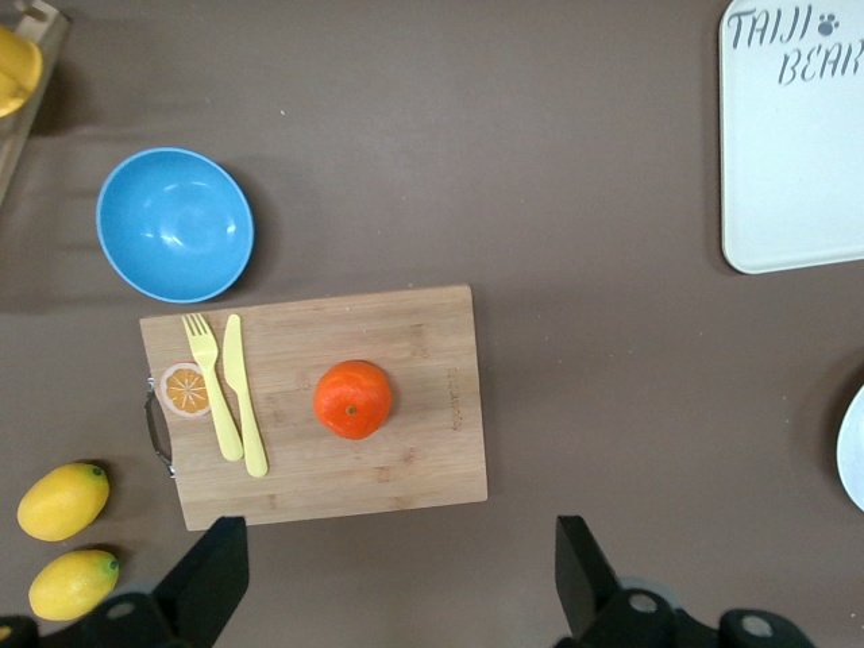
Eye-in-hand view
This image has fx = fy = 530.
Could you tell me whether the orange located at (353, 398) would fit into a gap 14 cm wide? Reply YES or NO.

YES

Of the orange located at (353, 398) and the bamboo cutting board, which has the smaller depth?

The orange

